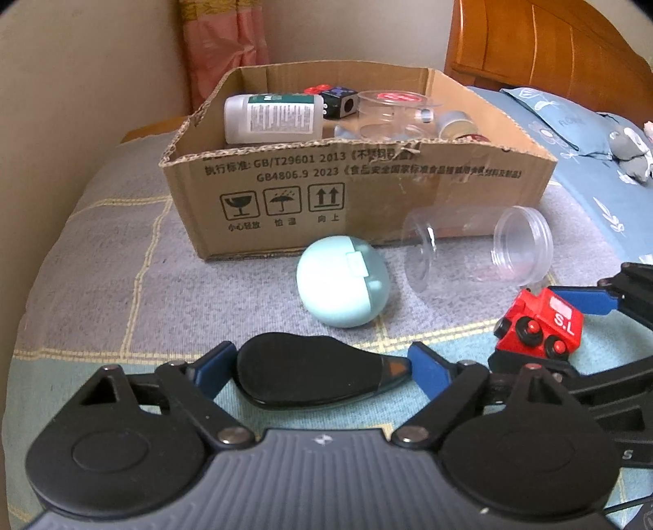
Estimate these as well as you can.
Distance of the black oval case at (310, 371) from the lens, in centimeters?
13.2 centimeters
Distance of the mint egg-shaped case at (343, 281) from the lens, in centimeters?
15.9 centimeters
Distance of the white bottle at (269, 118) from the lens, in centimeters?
22.3 centimeters
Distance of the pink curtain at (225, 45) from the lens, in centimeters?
62.1 centimeters
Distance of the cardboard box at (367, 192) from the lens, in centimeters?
16.4 centimeters
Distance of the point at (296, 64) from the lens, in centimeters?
29.7 centimeters
